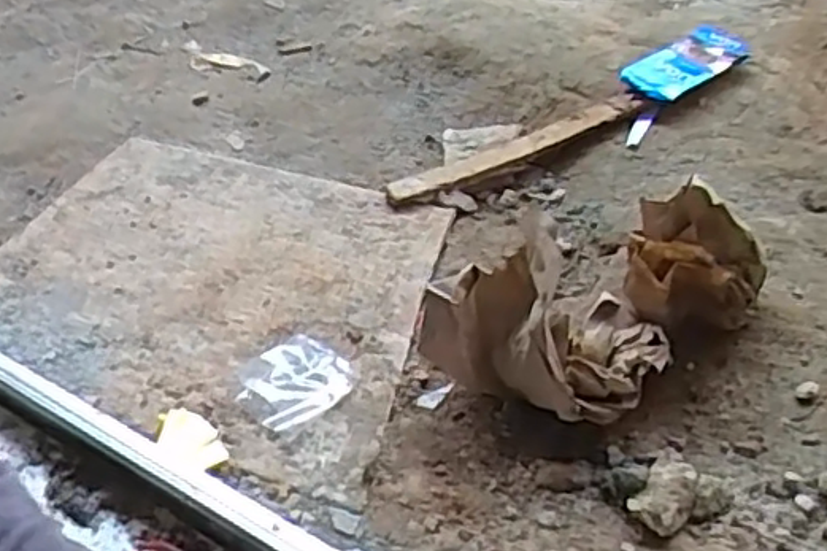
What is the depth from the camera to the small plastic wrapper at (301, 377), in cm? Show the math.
Opposite edges: (247, 412), (338, 354)
Actual span across the view ~ 7.4 cm
Span in pixels = sqrt((338 - 247)**2 + (412 - 354)**2) = 108 px
Focal length ~ 890 px
Depth = focal length * actual span / span in pixels = 890 * 7.4 / 108 = 61.0 cm
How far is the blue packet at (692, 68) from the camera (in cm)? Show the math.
Opposite edges: (634, 91), (736, 36)
Actual span across the view ~ 10.6 cm
Span in pixels = sqrt((736 - 634)**2 + (91 - 36)**2) = 116 px
Depth = focal length * actual span / span in pixels = 890 * 10.6 / 116 = 81.3 cm
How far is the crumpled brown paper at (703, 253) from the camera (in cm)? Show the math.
Opposite edges: (694, 176), (694, 322)
Actual span across the view ~ 9.6 cm
Span in pixels = 322 - 176 = 146 px
Depth = focal length * actual span / span in pixels = 890 * 9.6 / 146 = 58.5 cm
